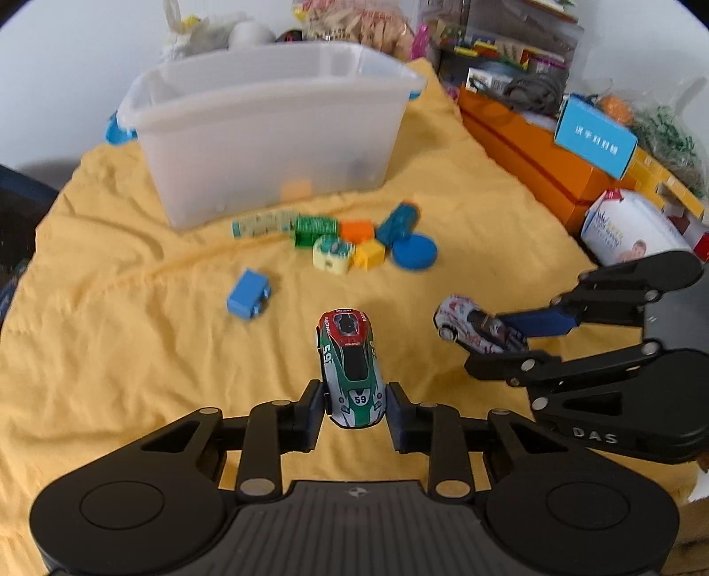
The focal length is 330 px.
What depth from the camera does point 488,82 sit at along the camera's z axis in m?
0.370

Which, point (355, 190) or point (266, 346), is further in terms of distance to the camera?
point (355, 190)

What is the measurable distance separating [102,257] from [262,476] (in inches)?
11.49

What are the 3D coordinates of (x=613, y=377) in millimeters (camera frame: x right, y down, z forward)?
(107, 25, 103)

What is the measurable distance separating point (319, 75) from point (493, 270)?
1.030 feet

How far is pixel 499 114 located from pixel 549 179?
139 millimetres

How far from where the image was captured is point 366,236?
0.882ft

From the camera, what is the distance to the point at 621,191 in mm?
272

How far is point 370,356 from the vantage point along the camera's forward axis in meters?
0.146

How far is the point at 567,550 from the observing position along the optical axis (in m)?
0.037

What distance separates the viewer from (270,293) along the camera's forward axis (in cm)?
23.3

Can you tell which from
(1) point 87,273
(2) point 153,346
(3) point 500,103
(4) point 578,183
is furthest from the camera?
(3) point 500,103

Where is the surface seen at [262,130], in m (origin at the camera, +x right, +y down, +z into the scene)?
(-0.073, -0.150, 0.231)

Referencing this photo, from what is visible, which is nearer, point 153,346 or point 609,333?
point 153,346

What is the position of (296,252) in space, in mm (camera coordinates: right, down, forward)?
(-47, -52, 267)

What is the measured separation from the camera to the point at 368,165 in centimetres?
31.4

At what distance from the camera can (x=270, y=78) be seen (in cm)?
31.1

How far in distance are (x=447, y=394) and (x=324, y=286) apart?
4.68 inches

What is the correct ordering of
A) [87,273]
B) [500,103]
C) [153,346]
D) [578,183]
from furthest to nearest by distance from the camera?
[500,103]
[578,183]
[87,273]
[153,346]

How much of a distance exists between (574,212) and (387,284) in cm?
27.0

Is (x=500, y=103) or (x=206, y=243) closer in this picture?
(x=206, y=243)

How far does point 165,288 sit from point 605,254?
0.464m

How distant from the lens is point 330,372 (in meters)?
0.144
